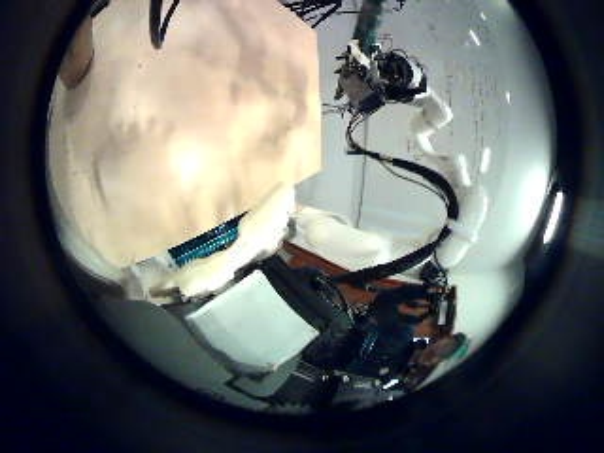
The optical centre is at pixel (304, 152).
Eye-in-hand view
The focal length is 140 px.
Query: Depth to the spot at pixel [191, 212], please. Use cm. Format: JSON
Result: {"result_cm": 26.7}
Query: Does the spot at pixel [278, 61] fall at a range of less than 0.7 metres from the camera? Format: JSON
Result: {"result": true}
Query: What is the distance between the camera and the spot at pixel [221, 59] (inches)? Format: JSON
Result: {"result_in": 11.4}
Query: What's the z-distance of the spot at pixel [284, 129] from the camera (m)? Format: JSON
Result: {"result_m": 0.522}
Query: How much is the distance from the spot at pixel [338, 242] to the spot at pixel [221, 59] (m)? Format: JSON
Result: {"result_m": 0.524}
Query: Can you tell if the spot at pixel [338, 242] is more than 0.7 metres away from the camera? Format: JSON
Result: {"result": false}
